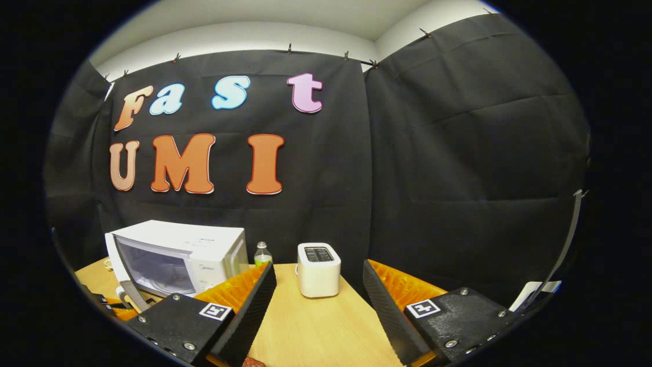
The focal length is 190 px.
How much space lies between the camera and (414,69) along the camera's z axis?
740 mm

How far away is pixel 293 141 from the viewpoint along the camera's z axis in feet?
2.836

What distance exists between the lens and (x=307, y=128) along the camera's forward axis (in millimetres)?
894

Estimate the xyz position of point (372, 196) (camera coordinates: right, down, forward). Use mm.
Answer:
(249, 77, 981)

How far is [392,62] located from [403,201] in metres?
0.968

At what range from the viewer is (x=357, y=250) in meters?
0.936

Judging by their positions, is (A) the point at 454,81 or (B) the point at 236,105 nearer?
(A) the point at 454,81

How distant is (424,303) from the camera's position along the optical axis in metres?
0.069

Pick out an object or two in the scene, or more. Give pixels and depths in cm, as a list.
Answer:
- white box-shaped microwave oven [181,258]: 29.9 cm

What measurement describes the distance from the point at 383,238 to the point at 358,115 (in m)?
0.767

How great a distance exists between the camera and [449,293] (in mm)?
70

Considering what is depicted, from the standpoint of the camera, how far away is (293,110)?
34.06 inches

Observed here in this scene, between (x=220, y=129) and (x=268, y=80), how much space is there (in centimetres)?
38.5

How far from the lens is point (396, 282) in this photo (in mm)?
109

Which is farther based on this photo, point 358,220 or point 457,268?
point 358,220

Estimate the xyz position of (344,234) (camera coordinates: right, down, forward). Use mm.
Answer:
(95, 294, 916)

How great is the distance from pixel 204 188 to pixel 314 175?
52.6 cm

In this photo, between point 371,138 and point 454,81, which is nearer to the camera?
point 454,81
